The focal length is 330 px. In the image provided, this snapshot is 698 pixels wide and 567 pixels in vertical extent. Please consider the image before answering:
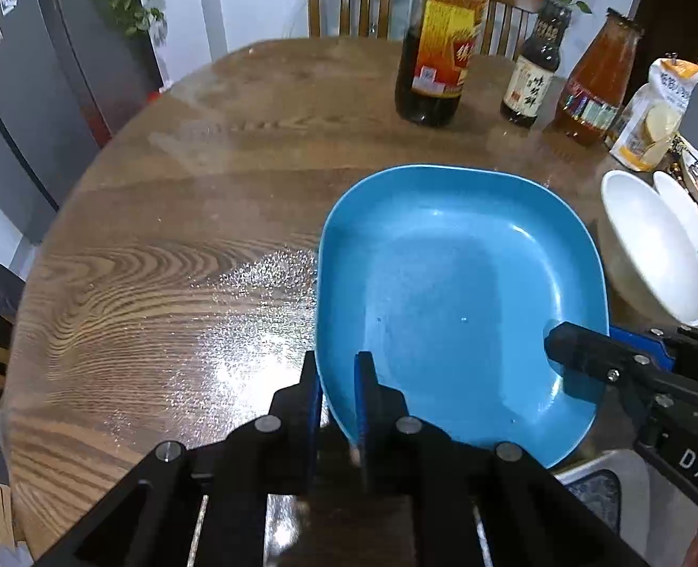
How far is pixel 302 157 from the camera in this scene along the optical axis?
0.802 ft

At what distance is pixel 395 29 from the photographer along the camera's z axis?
922 millimetres

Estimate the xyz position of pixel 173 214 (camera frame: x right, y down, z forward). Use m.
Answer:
(-0.131, -0.051, 0.213)

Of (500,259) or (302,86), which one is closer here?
(500,259)

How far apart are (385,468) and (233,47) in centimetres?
143.9

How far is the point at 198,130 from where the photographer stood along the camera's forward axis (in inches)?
10.35

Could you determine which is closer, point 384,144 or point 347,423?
point 347,423

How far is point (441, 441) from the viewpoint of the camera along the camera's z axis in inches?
2.84

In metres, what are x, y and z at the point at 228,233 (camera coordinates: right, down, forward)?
(-0.081, -0.034, 0.206)

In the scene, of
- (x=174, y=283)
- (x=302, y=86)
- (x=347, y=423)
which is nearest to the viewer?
(x=347, y=423)

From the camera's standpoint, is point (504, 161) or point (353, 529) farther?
point (504, 161)

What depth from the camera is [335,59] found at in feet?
1.132

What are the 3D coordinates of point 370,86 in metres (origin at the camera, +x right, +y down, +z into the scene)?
(0.024, -0.216, 0.310)

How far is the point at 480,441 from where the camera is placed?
11.2 cm

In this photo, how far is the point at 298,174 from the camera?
0.770 ft

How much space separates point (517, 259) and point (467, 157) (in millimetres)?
155

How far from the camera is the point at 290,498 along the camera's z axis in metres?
0.133

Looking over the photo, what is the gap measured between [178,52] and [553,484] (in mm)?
1366

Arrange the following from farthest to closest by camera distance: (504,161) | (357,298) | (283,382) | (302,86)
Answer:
1. (302,86)
2. (504,161)
3. (283,382)
4. (357,298)

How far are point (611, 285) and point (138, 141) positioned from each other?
0.459 m

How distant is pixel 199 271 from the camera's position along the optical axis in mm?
191

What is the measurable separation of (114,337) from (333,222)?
0.517ft

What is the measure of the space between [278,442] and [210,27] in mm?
1301
